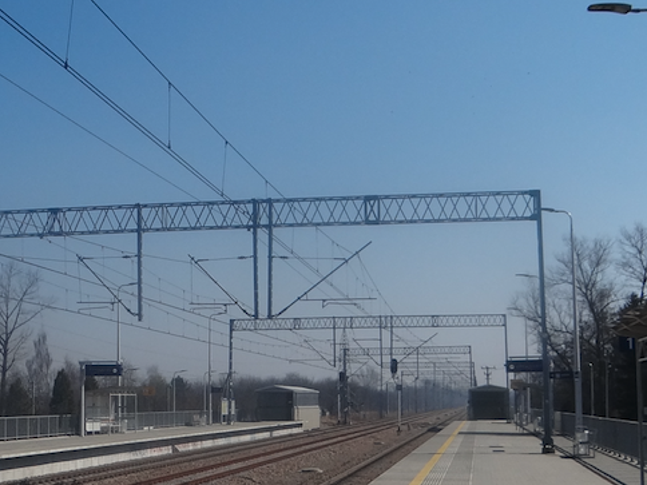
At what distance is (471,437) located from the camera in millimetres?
58158

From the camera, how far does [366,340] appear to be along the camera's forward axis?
76.2 metres

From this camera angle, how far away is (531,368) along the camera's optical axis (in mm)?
46386

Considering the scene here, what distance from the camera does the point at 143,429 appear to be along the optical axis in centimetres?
5653

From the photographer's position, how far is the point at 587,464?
3216 cm

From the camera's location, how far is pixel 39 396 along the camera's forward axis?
73161 millimetres

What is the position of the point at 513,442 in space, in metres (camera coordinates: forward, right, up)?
(50.17, 8.83, -9.42)

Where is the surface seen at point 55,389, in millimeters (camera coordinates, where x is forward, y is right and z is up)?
(70699, -18035, -9932)

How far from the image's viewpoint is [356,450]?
143 ft

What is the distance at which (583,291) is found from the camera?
5691 centimetres

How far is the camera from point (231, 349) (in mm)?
65336

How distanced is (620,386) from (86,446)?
21904 millimetres

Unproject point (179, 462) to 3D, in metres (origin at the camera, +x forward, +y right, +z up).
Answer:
(34.55, -4.72, -7.25)
